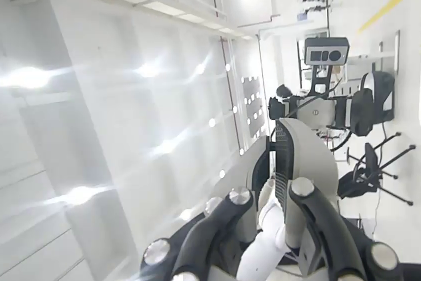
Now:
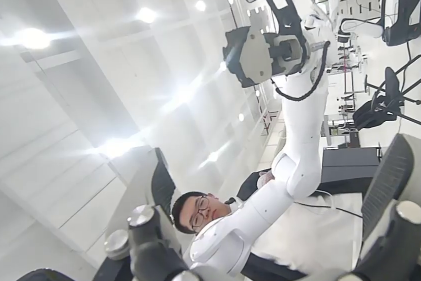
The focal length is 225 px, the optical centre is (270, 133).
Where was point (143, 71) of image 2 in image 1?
[132, 119]
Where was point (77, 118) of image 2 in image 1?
[47, 159]
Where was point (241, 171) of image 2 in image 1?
hidden
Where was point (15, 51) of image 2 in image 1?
[7, 87]
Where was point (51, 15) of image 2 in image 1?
[56, 59]
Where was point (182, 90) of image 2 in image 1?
[167, 141]
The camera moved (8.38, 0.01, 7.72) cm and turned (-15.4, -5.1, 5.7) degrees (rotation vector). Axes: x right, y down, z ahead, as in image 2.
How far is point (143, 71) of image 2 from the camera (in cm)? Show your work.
In image 1: (132, 119)
Lens distortion: small
Without the rotation = (132, 119) rotated by (15.4, 5.1, -5.7) degrees = (149, 71)
Disparity in x = 149 - 143 = 6 px, too small to triangulate
Depth by eye ~ 457.6 cm
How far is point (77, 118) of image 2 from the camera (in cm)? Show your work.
In image 1: (47, 159)
Lens distortion: small
Without the rotation = (47, 159) rotated by (15.4, 5.1, -5.7) degrees = (85, 118)
Disparity in x = 85 - 77 = 8 px, too small to triangulate
Depth by eye ~ 391.5 cm
